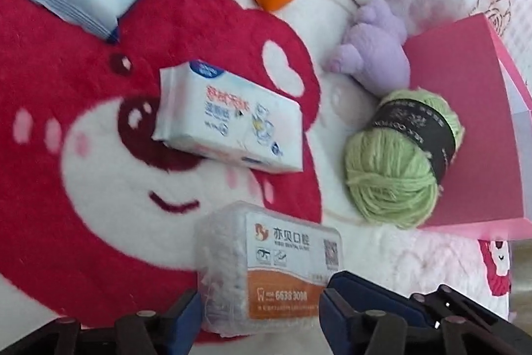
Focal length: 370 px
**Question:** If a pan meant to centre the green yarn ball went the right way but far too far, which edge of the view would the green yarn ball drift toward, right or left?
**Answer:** left

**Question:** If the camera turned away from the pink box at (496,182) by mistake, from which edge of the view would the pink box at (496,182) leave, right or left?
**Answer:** right

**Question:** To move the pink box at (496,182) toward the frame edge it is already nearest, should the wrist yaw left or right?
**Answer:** left

